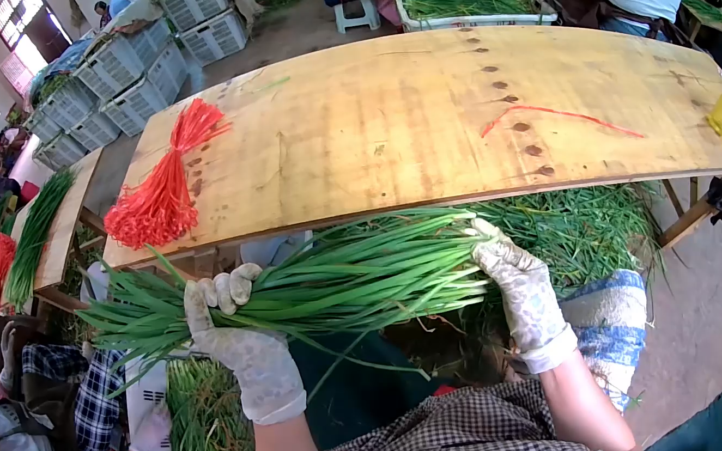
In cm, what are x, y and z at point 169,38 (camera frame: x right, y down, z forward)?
(-156.7, -150.9, 204.5)

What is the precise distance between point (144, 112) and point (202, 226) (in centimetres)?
214.5

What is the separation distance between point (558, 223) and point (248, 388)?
0.98 metres

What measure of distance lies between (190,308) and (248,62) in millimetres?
2428

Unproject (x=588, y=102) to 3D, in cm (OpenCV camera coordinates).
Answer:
(40.4, -23.8, 48.1)

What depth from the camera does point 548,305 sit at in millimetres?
277

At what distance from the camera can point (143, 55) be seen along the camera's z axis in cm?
177.8

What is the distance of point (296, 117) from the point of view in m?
0.60

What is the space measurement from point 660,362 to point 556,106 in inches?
38.25

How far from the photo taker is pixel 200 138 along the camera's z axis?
646mm

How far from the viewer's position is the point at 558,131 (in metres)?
0.46

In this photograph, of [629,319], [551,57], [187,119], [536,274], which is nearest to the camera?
[536,274]

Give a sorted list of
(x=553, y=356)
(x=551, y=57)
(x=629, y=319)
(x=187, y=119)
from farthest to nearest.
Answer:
(x=187, y=119) → (x=551, y=57) → (x=629, y=319) → (x=553, y=356)

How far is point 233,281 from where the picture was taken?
29.4 centimetres

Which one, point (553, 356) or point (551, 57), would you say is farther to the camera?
point (551, 57)

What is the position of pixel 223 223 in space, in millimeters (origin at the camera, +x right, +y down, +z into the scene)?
(-223, -7, 514)

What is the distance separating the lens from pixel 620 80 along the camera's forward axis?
1.625ft

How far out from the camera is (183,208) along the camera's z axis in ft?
1.79

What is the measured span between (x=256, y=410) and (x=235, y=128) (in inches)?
21.02

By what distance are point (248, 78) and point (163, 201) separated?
0.36 metres

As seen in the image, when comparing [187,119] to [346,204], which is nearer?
[346,204]

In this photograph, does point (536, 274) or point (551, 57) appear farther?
point (551, 57)

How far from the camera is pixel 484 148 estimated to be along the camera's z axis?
0.47 m
